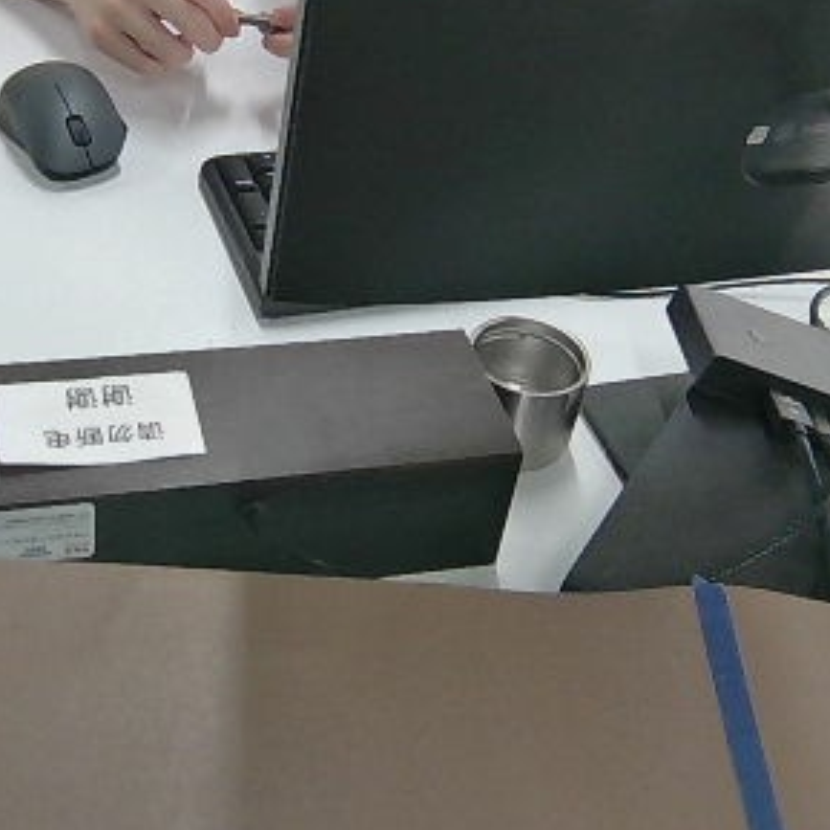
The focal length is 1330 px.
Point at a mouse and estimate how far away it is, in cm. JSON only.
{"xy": [53, 110], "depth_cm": 78.8}
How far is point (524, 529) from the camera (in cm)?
59.5
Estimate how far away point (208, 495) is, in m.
0.511
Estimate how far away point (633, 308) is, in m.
0.730
